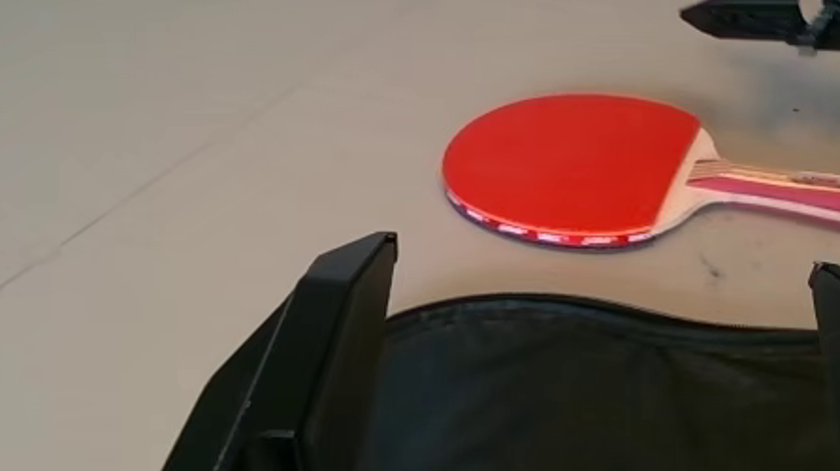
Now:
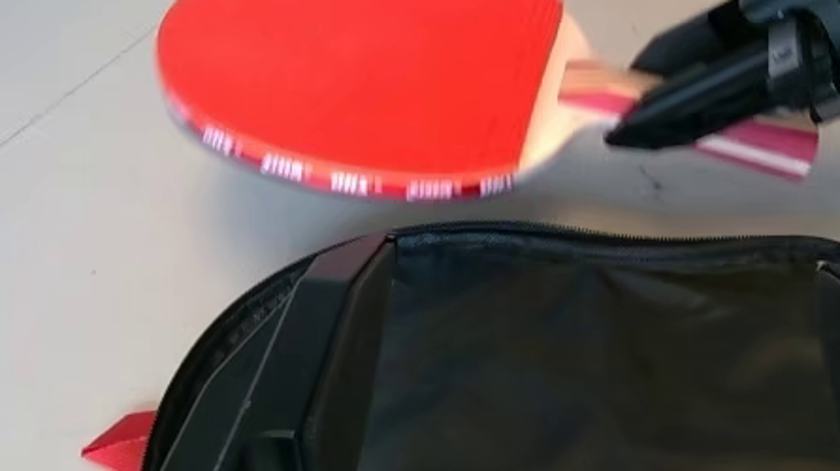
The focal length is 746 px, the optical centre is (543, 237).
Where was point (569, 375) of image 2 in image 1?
[626, 440]
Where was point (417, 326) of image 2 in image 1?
[493, 383]
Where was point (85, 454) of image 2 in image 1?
hidden
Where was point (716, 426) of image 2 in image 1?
out of view
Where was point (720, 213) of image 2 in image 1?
[772, 306]
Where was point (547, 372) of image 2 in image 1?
[606, 435]
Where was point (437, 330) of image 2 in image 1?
[511, 388]
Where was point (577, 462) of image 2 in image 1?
out of view
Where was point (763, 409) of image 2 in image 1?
out of view
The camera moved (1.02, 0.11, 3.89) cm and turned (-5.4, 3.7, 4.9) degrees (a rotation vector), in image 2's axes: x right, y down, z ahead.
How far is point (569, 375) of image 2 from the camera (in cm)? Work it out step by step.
Same point in image 1: (626, 440)
Lens distortion: small
With the camera's turn undone = (626, 440) rotated by (5.4, -3.7, -4.9) degrees = (590, 360)
Shift in x = 590 - 569 = 21 px
Pixels from centre = 590 - 543 = 47 px
Depth = (focal length * move right - pixels from centre * move ahead) / shift = (746 * 1.02 - 47 * 3.89) / 21 = (760.92 - 182.83) / 21 = 578.09 / 21 = 27.5 cm
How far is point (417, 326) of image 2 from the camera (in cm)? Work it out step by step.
Same point in image 1: (493, 383)
Lens distortion: small
With the camera's turn undone = (493, 383) rotated by (5.4, -3.7, -4.9) degrees = (455, 318)
Shift in x = 455 - 417 = 38 px
Pixels from centre = 455 - 543 = -88 px
Depth = (focal length * move right - pixels from centre * move ahead) / shift = (746 * 1.02 - (-88) * 3.89) / 38 = (760.92 - (-342.32)) / 38 = 1103.24 / 38 = 29.0 cm
